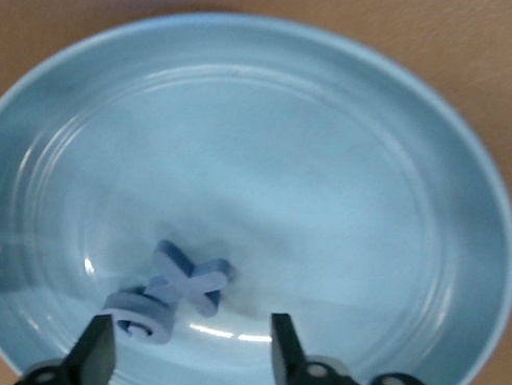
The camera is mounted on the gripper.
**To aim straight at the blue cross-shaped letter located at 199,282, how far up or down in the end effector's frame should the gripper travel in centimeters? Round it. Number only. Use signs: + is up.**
2

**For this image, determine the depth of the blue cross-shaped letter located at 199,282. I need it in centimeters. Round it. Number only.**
16

